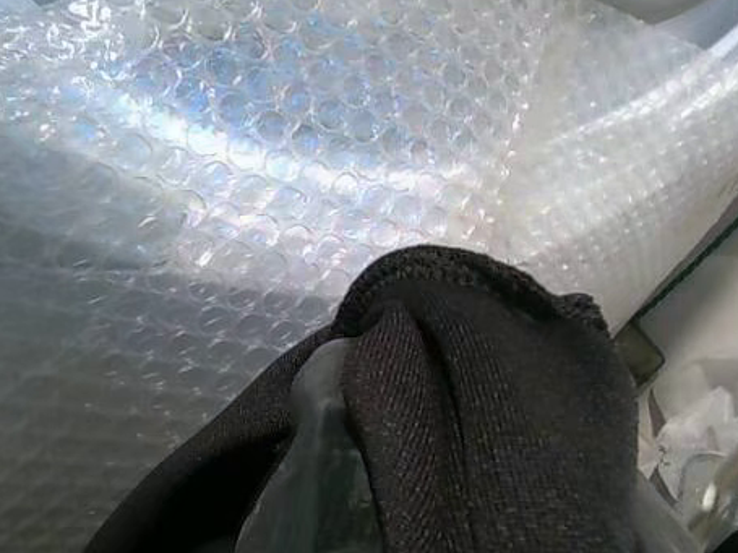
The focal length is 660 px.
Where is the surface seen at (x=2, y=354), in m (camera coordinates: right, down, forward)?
(-0.080, 0.017, 0.143)

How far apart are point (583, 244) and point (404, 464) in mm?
221

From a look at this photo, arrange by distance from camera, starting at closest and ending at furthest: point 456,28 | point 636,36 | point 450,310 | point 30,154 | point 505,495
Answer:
1. point 505,495
2. point 450,310
3. point 30,154
4. point 456,28
5. point 636,36

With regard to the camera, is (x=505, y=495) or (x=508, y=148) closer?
(x=505, y=495)

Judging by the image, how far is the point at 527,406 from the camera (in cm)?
6.7

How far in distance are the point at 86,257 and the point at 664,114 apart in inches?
9.15

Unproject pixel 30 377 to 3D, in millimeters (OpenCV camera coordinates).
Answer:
(-77, 23, 148)

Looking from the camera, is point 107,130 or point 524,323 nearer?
point 524,323

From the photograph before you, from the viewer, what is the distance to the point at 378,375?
73mm

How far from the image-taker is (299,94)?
0.541 feet

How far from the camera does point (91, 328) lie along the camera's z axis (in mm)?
148

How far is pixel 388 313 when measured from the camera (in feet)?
0.289

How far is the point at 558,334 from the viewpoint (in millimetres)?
86

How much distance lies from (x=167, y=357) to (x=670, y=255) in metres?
0.244

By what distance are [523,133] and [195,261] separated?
117 millimetres

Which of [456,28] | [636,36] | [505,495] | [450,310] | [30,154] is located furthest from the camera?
[636,36]

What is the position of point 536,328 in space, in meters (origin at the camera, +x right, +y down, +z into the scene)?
(0.022, 0.007, 0.086)

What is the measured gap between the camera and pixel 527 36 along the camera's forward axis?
20.0 centimetres

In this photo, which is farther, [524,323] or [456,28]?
[456,28]

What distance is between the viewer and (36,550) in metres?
0.174

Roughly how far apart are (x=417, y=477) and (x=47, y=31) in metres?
0.124

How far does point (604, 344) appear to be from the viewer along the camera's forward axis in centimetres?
8.5
